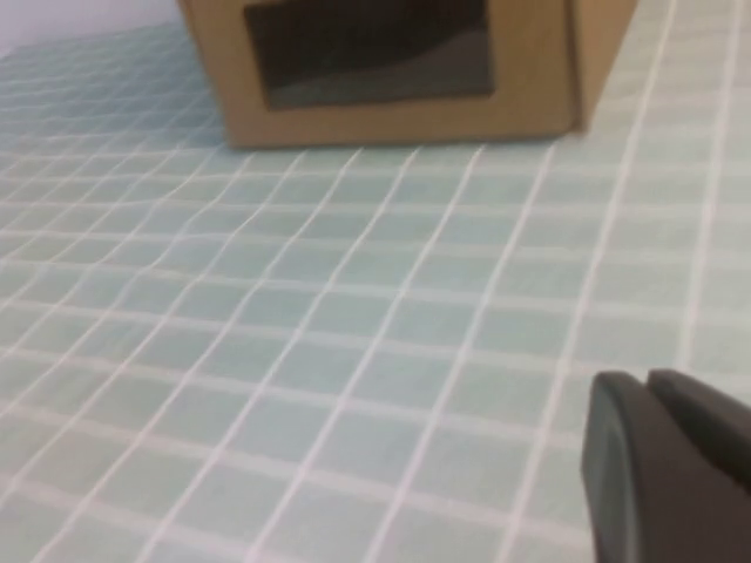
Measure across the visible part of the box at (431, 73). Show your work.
Physical size ≈ 28.6 cm
Endpoints: (207, 73), (608, 73)
Apparent size = 608 - 207 = 401 px
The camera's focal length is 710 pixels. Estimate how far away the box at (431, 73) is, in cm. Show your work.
Distance = focal length * physical size / apparent size = 710 * 28.6 / 401 = 50.6 cm
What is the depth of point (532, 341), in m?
0.328
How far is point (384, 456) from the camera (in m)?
0.298
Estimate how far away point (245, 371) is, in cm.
36.3
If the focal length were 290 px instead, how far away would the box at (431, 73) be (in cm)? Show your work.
Distance = focal length * physical size / apparent size = 290 * 28.6 / 401 = 20.7 cm
